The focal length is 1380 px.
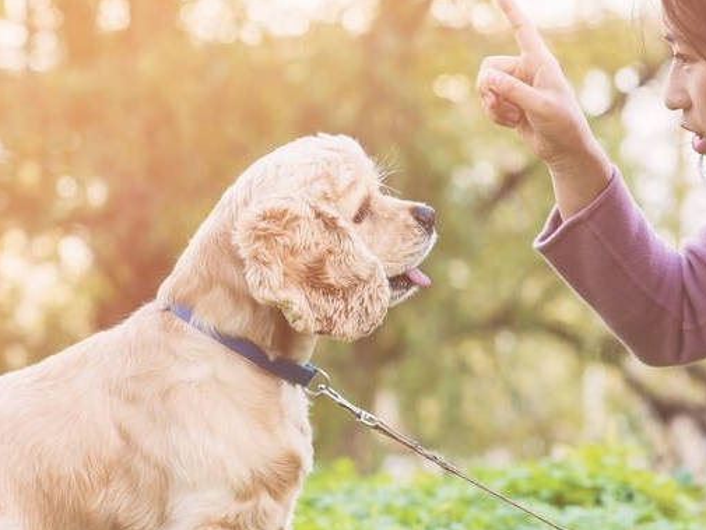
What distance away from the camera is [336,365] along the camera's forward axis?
1145 centimetres

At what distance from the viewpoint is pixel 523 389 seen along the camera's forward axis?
13.0 metres

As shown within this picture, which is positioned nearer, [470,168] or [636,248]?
[636,248]

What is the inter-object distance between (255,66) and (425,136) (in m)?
1.53

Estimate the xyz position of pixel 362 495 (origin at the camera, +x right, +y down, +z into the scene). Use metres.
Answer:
(0.05, 1.15, 6.95)

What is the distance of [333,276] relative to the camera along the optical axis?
3.88 m

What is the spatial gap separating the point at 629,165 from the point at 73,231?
480cm

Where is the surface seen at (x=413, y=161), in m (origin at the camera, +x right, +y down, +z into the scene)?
(0.48, -0.83, 11.08)

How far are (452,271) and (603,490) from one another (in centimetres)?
491

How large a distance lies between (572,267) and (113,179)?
25.2ft

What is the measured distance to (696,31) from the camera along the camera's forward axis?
11.3 ft

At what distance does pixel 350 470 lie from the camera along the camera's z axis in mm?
8058

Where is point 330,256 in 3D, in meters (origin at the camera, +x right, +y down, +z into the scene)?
(-0.06, -0.02, 3.91)

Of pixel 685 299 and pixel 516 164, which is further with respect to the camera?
pixel 516 164

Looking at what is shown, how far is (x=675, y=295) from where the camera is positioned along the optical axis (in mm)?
4184

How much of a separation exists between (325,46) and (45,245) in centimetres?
312

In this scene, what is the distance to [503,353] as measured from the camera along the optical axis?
41.1 ft

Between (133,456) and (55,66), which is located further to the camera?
(55,66)

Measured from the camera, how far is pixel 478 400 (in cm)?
1252

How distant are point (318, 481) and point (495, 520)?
144cm

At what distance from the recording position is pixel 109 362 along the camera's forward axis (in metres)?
3.86
